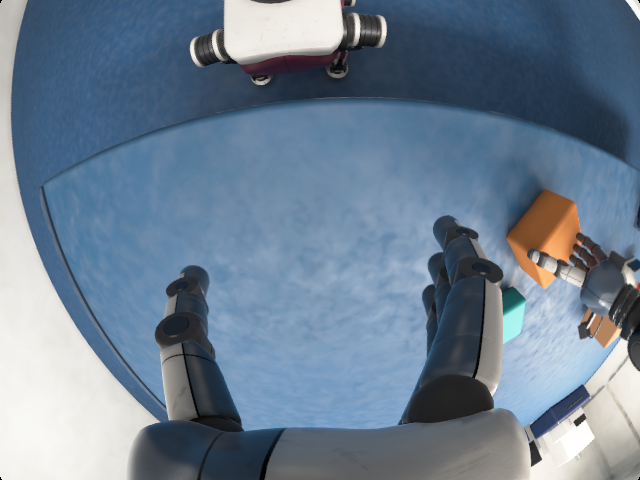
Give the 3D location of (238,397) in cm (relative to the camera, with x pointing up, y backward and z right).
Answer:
(-46.6, -57.6, -24.1)

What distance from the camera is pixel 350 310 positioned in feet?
1.39

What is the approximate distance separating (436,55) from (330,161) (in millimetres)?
1030

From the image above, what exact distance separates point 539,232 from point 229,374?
74.5cm

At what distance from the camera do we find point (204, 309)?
105 mm

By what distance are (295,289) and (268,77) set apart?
2.953 ft

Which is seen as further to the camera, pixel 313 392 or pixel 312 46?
pixel 313 392

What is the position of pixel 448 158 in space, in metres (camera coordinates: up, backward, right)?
(0.121, -0.308, 0.191)

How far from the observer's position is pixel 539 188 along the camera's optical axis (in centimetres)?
32.0

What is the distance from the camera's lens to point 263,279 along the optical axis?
1.289 ft

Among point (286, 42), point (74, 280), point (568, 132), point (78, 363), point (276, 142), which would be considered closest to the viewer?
point (276, 142)

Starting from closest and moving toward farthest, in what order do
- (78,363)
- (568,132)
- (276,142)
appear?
(276,142) < (568,132) < (78,363)

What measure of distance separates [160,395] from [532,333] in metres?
1.31

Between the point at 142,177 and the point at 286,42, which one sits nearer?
the point at 142,177

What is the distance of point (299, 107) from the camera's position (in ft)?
0.93

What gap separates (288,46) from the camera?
1.243 feet

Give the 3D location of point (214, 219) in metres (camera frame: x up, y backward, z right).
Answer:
(0.032, -0.347, -0.164)

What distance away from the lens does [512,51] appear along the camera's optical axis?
0.71 m

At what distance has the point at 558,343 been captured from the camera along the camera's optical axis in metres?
0.57

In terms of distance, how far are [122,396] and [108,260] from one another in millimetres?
3545

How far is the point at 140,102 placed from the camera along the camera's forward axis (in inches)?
33.24

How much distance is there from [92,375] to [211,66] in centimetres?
347.2

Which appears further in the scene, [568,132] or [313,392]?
[568,132]
